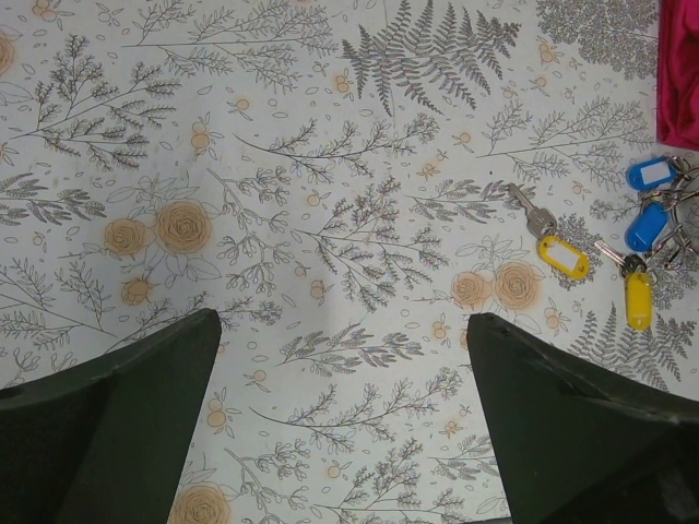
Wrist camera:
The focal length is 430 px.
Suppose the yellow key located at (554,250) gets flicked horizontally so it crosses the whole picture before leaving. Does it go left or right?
left
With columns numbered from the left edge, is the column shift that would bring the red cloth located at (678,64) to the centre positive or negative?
negative
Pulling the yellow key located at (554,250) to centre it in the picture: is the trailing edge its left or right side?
right
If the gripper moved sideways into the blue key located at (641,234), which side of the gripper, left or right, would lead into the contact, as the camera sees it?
right
